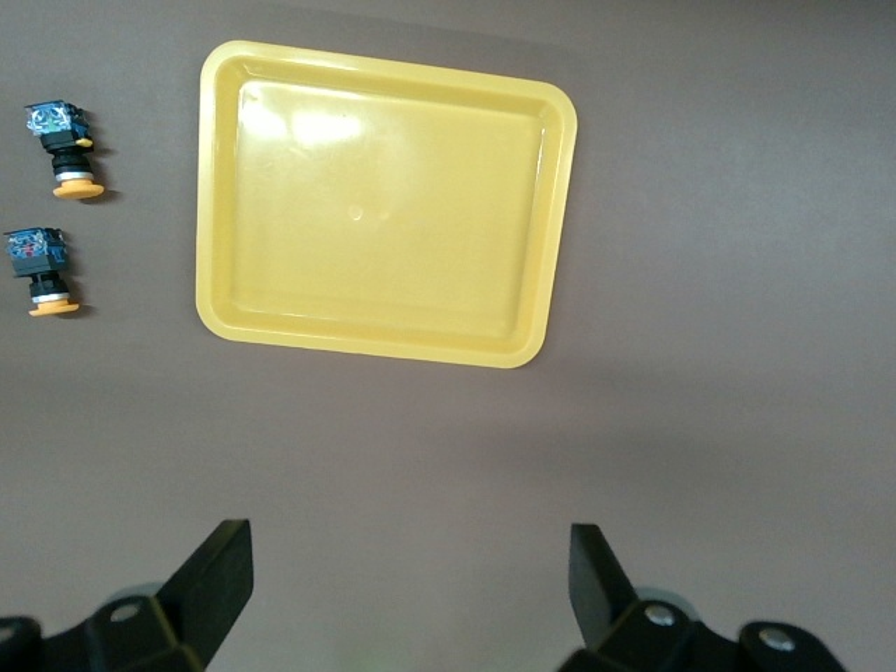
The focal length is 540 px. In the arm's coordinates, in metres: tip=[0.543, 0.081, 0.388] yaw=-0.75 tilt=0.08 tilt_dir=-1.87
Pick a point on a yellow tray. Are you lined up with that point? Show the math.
Yellow tray: at (378, 210)
Going straight down, the gripper lands at: (423, 326)
Error right in the picture: about -0.041 m
Error up in the picture: about 0.115 m
Picture right, in the arm's axes = (cos(yaw), sin(yaw)) = (cos(-0.75), sin(-0.75)) = (0.732, -0.682)
Picture up, in the arm's axes = (-sin(yaw), cos(yaw)) = (0.682, 0.732)
Move = error right * picture right + error up * picture up = -0.041 * (0.732, -0.682) + 0.115 * (0.682, 0.732) = (0.048, 0.112) m
Target = tip + move = (0.543, 0.081) + (0.048, 0.112) = (0.591, 0.193) m
Length of the move = sqrt(0.048^2 + 0.112^2) = 0.122 m
Lined up (within 0.02 m)? 0.122 >= 0.02, so no
